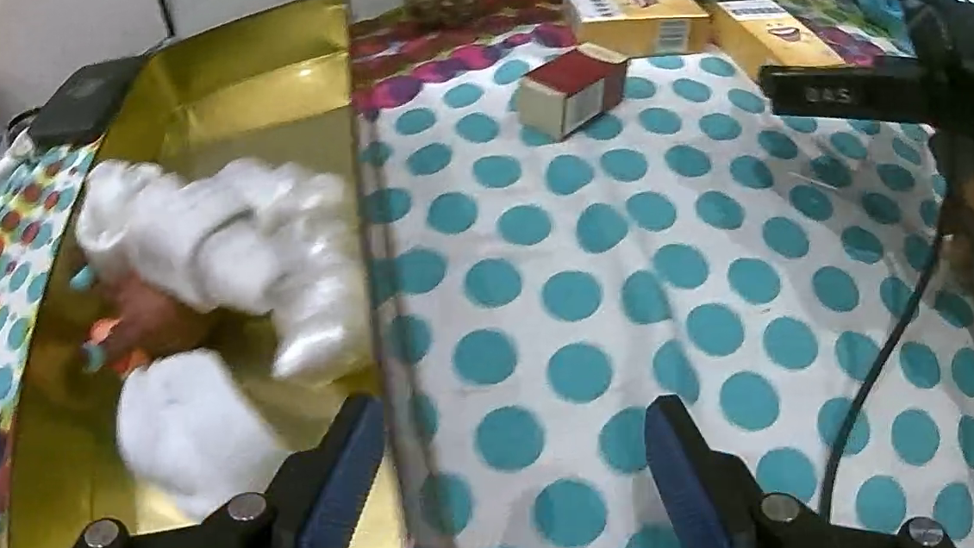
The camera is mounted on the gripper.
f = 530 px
Query: For a robot that picked up the dotted cloth seen at (725, 253), which way would it carry it to reach the gold tray seen at (260, 86), left or right in the frame?
A: right
B: left
Result: B: left
Query: depth check: moving the gold tray seen at (260, 86) to the dotted cloth seen at (725, 253), does it go closer to the camera or farther from it?
A: closer
B: farther
Result: A: closer
Query: Which way does the gold tray seen at (260, 86) have to go in the picture to reach the dotted cloth seen at (725, 253)? Up or down?
A: up
B: down
Result: B: down
Query: Toward the small red box seen at (562, 94): must the dotted cloth seen at (725, 253) shift left or right in the frame?
A: left
B: right
Result: A: left
Query: From what you can see on screen, is the small red box seen at (562, 94) up or down from the dotted cloth seen at (725, 253)?
A: down
B: up
Result: B: up
Query: Does the small red box seen at (562, 94) measure under 8 centimeters across?
A: No
B: Yes
Result: B: Yes
